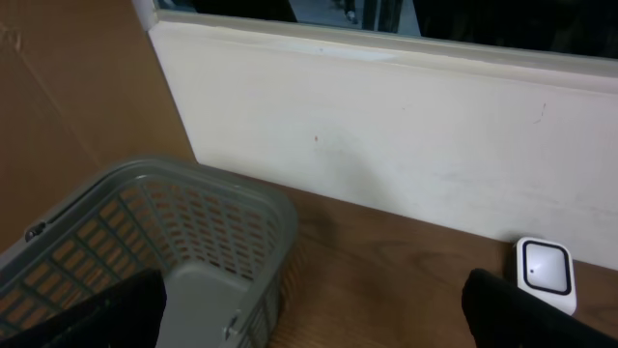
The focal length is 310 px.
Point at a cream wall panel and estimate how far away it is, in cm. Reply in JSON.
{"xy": [387, 145], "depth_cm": 60.7}
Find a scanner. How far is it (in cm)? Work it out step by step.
Position in the image: (546, 271)
Edge pixels: (516, 277), (574, 275)
Size in pixels = √((574 - 516)² + (277 - 275)²) = 58 px
Physical size ≈ 9.4 cm
Distance = focal length × physical size / size in pixels = 310 × 9.4 / 58 = 50.2 cm
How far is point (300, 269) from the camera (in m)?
0.638
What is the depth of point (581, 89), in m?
0.427
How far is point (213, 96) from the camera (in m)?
0.680
